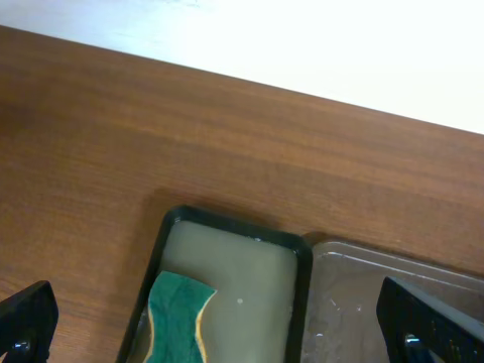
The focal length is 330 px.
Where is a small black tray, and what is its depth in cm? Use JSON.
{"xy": [184, 213], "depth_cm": 43.2}
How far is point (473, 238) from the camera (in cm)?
47.6
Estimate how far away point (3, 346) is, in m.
0.074
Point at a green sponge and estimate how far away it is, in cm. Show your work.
Location: (179, 295)
Edge pixels: (149, 316), (200, 322)
Size in the image = sqrt((200 - 149)^2 + (322 - 316)^2) = 51 px
Actual size ≈ 5.8 cm
Depth = focal length * actual size / size in the image = 330 * 5.8 / 51 = 37.5 cm
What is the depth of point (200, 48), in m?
0.538
